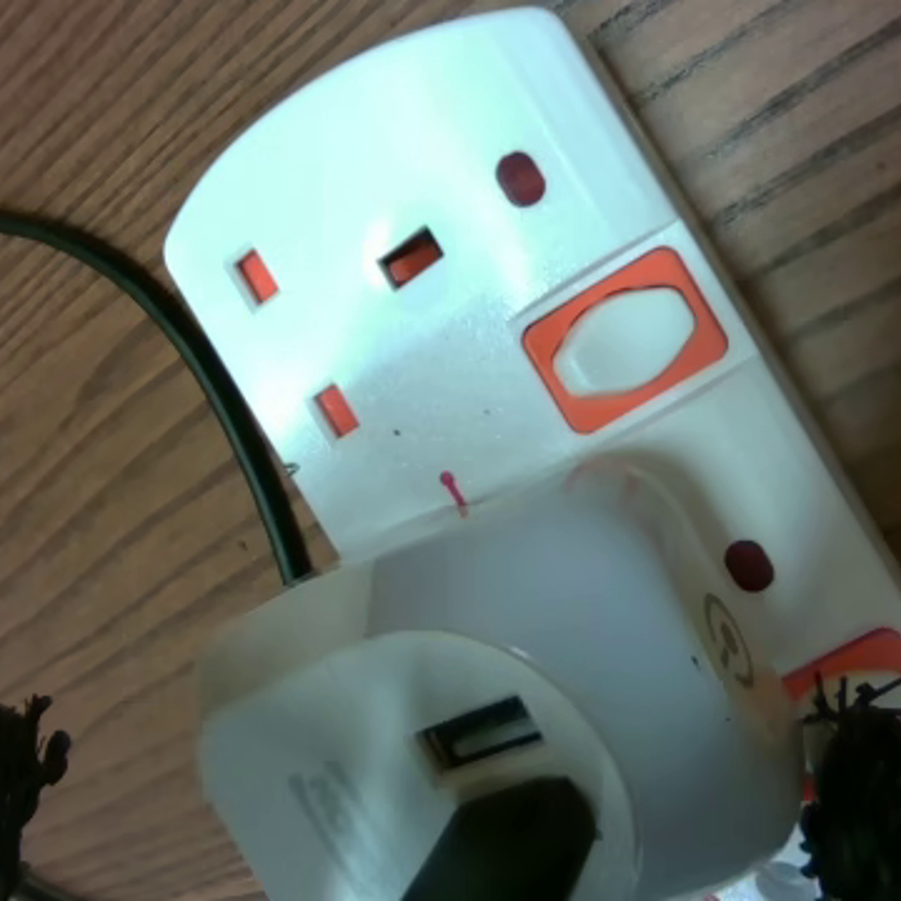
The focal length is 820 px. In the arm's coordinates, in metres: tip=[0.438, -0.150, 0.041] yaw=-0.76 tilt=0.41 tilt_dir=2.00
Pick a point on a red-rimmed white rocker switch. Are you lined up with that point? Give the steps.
Red-rimmed white rocker switch: at (626, 339)
Spot straight below the gripper: (433, 745)
Error right in the picture ≈ 0.015 m
Error up in the picture ≈ 0.045 m
Picture right, in the arm's axes = (cos(yaw), sin(yaw)) = (cos(-0.76), sin(-0.76)) = (0.725, -0.689)
Picture up, in the arm's axes = (-sin(yaw), cos(yaw)) = (0.689, 0.725)
Move = error right · picture right + error up · picture up = 0.015 · (0.725, -0.689) + 0.045 · (0.689, 0.725) = (0.042, 0.022) m
Goal = tip + move = (0.438, -0.150) + (0.042, 0.022) = (0.480, -0.128) m
Length of the move = √(0.042² + 0.022²) = 0.047 m
Lined up (within 0.02 m)? 0.047 ≥ 0.02, so no
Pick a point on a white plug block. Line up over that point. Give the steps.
White plug block: at (469, 677)
Spot straight below the gripper: (433, 745)
Error right in the picture ≈ 0.008 m
Error up in the picture ≈ 0.017 m
Picture right, in the arm's axes = (cos(yaw), sin(yaw)) = (cos(-0.76), sin(-0.76)) = (0.725, -0.689)
Picture up, in the arm's axes = (-sin(yaw), cos(yaw)) = (0.689, 0.725)
Move = error right · picture right + error up · picture up = 0.008 · (0.725, -0.689) + 0.017 · (0.689, 0.725) = (0.018, 0.007) m
Goal = tip + move = (0.438, -0.150) + (0.018, 0.007) = (0.456, -0.143) m
Length of the move = √(0.018² + 0.007²) = 0.019 m
Lined up to begin with (within 0.02 m)? 0.019 < 0.02, so yes
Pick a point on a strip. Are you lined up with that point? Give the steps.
Strip: at (391, 151)
Spot straight below the gripper: (433, 745)
Error right in the picture ≈ -0.015 m
Error up in the picture ≈ 0.067 m
Picture right, in the arm's axes = (cos(yaw), sin(yaw)) = (cos(-0.76), sin(-0.76)) = (0.725, -0.689)
Picture up, in the arm's axes = (-sin(yaw), cos(yaw)) = (0.689, 0.725)
Move = error right · picture right + error up · picture up = -0.015 · (0.725, -0.689) + 0.067 · (0.689, 0.725) = (0.035, 0.059) m
Goal = tip + move = (0.438, -0.150) + (0.035, 0.059) = (0.473, -0.091) m
Length of the move = √(0.035² + 0.059²) = 0.069 m
Lined up (within 0.02 m)? 0.069 ≥ 0.02, so no
